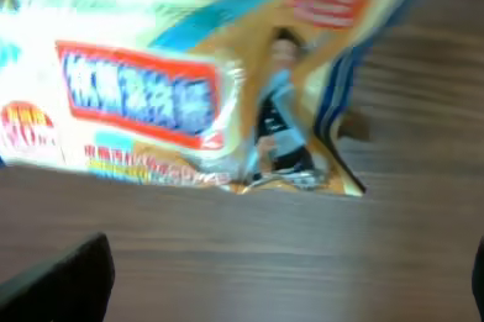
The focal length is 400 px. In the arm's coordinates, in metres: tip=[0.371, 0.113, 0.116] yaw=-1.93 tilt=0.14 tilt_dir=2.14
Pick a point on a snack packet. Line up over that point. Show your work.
Snack packet: at (150, 68)
Going straight down, the gripper lands at: (307, 96)
Offset right in the picture: about -0.065 m
Offset up in the picture: about 0.010 m
Picture right, in the arm's axes = (cos(yaw), sin(yaw)) = (cos(-1.93), sin(-1.93)) = (-0.352, -0.936)
Picture up, in the arm's axes = (-sin(yaw), cos(yaw)) = (0.936, -0.352)
Move = offset right * picture right + offset up * picture up = -0.065 * (-0.352, -0.936) + 0.010 * (0.936, -0.352) = (0.032, 0.057) m
Target = tip + move = (0.371, 0.113) + (0.032, 0.057) = (0.403, 0.170) m
Distance to move = sqrt(0.032^2 + 0.057^2) = 0.065 m
Lined up before the move (within 0.02 m)? 0.065 >= 0.02, so no
